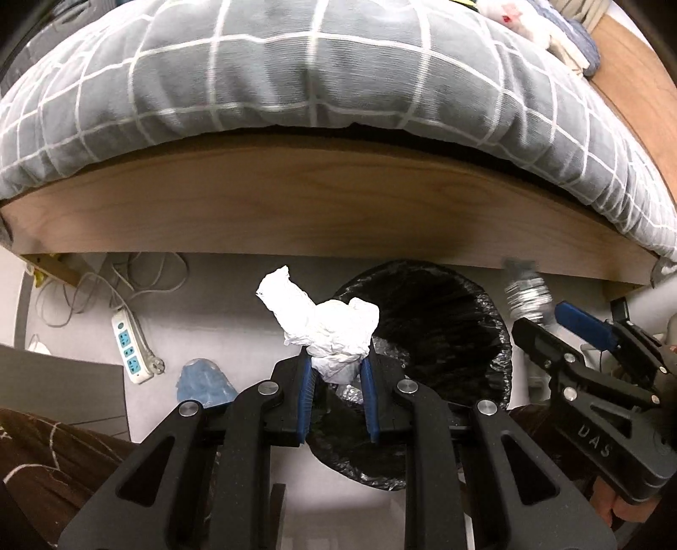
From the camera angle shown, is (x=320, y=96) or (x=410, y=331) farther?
(x=410, y=331)

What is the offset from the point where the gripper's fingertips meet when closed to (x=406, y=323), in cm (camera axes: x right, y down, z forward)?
(12.0, 4.3, 29.6)

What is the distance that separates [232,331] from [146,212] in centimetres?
35.1

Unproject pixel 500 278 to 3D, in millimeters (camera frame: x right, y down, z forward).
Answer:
(457, 1, 622)

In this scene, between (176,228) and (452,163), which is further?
(176,228)

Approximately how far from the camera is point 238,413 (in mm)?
63

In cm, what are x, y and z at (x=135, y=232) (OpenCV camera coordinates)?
(-23.1, -5.2, 23.1)

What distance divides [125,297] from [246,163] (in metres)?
0.56

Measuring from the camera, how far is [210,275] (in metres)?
0.53

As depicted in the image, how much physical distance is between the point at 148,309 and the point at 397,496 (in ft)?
2.35

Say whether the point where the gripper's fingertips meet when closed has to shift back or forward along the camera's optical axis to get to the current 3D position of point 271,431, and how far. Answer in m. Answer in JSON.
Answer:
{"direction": "back", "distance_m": 0.068}

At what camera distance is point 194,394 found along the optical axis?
1.349 feet

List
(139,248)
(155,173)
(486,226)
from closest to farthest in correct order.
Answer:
(155,173) → (486,226) → (139,248)

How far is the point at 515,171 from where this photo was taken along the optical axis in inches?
6.40

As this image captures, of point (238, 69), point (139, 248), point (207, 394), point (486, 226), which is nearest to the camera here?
point (238, 69)

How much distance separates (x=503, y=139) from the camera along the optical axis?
0.11 meters

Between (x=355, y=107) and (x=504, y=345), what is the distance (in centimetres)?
33.5

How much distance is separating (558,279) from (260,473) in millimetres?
1013

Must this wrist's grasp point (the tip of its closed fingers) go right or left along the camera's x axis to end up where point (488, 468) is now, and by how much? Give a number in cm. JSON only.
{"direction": "right", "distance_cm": 3.7}

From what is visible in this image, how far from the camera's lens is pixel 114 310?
0.45m

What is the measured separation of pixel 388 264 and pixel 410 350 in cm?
23.2

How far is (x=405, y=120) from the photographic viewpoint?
107mm

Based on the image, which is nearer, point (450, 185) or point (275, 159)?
point (275, 159)

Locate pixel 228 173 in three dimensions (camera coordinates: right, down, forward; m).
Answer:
(-0.076, -0.074, 0.163)

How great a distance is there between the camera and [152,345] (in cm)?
46.6

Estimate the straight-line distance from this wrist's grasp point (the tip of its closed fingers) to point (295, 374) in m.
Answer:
0.04

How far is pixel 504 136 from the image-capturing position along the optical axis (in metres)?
0.11
